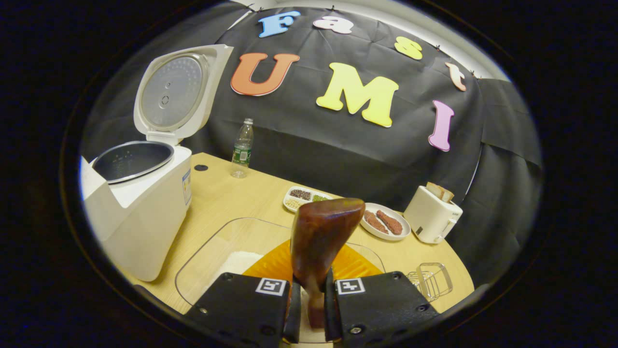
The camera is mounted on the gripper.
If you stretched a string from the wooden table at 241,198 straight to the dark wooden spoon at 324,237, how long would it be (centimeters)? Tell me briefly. I get 39.7 centimeters.
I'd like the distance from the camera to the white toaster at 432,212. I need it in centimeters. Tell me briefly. Depth: 37.6 centimeters.
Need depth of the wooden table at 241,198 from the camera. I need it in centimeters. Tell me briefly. It's roughly 40.0 centimeters from the lens.
